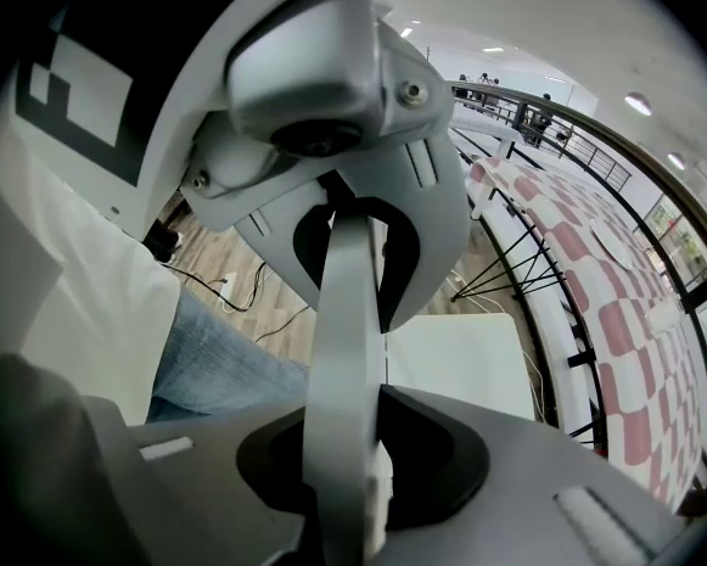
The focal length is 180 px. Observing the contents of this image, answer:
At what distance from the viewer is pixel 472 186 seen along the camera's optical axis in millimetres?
1418

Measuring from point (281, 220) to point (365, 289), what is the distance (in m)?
0.058

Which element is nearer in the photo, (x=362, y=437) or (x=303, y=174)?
(x=362, y=437)

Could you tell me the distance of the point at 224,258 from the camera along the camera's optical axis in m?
1.309

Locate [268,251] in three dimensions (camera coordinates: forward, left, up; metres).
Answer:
(0.101, 0.049, 0.019)

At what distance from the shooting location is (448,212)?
7.1 cm

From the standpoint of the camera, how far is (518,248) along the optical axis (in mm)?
984

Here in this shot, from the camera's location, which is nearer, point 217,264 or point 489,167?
point 489,167

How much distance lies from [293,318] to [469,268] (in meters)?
1.098

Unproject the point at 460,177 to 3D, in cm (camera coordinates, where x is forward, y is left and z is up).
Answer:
(6.2, -4.2, 4.3)

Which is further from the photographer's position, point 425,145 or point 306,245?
point 306,245

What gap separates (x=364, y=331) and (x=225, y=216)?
0.091 m

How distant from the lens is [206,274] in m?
1.242

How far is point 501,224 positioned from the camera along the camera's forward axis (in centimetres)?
112.5

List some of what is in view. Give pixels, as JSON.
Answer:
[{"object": "seat", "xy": [463, 349]}]

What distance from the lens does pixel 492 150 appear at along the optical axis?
121.4cm

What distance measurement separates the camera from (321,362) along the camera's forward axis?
0.168 ft
